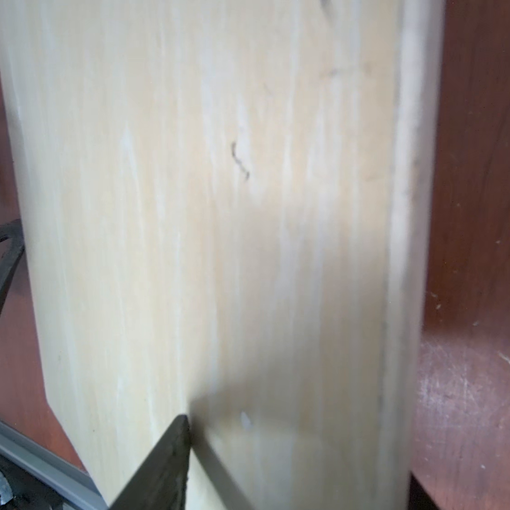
**Question:** Tell me the along-axis distance from the gripper's tips to the board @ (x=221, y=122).
**Answer:** 0.5 centimeters

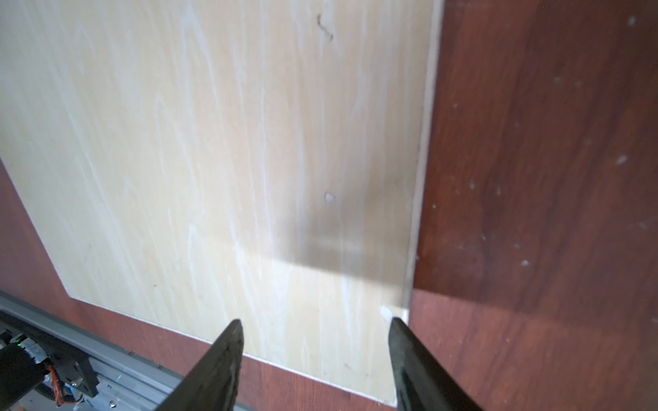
**Question:** Tell me the along-axis distance from the gripper's tips to the board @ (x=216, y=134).
(A) 7.8 centimeters
(B) 12.6 centimeters
(C) 3.0 centimeters
(D) 4.9 centimeters
**Answer:** (D)

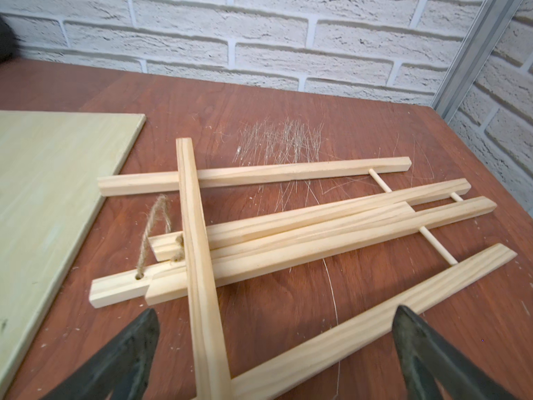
**Question:** Tell me the along-axis distance from the gripper's tips to the board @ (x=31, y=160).
(A) 27.8 centimeters
(B) 16.3 centimeters
(C) 47.3 centimeters
**Answer:** (B)

